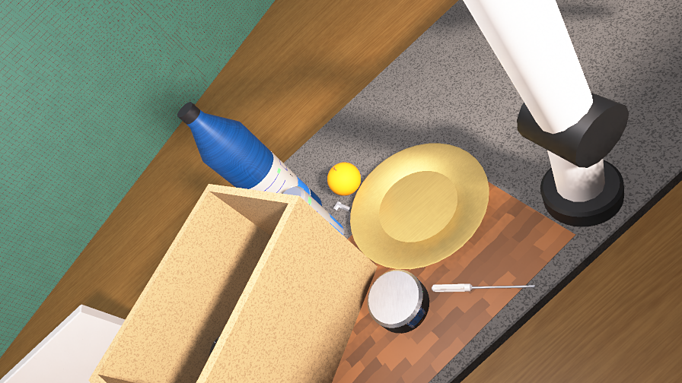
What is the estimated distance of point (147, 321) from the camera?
550 millimetres

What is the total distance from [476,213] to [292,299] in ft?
0.963

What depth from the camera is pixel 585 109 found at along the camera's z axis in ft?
1.253

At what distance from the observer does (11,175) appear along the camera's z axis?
7.411ft

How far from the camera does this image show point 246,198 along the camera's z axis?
0.557 meters

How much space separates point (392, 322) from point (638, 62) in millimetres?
537

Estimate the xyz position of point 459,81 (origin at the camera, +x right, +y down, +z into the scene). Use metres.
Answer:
(0.231, -0.215, 0.777)

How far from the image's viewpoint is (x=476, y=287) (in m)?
0.536

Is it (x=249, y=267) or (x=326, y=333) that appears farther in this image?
(x=249, y=267)

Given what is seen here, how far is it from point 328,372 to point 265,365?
0.427ft

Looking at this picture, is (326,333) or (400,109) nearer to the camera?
(326,333)

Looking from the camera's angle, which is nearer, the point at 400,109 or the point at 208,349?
the point at 208,349

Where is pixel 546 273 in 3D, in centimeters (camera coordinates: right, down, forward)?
(26.3, 10.5, 50.8)

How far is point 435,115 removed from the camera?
76.1 centimetres

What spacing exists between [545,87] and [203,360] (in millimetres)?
599

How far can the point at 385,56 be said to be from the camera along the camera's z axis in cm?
202.9

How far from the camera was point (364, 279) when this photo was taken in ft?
2.025
